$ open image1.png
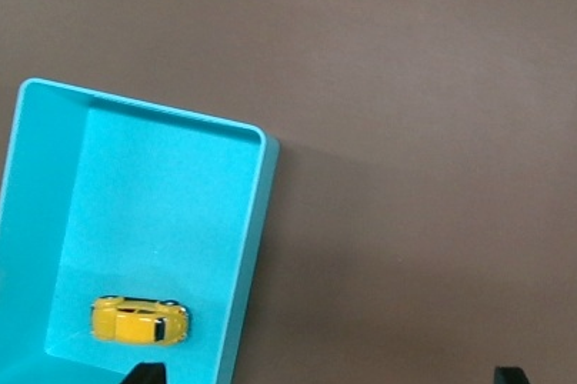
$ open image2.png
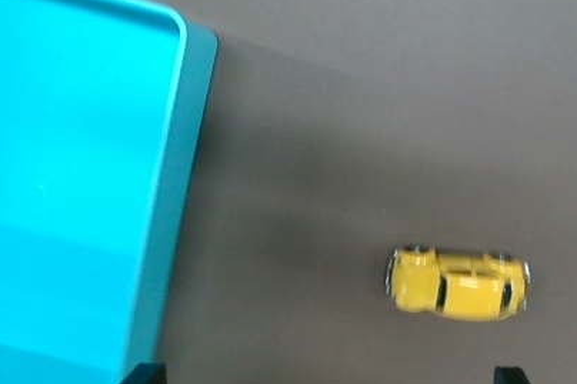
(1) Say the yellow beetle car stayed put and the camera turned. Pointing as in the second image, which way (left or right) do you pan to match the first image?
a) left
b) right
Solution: b
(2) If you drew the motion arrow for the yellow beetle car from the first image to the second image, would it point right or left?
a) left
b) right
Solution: b
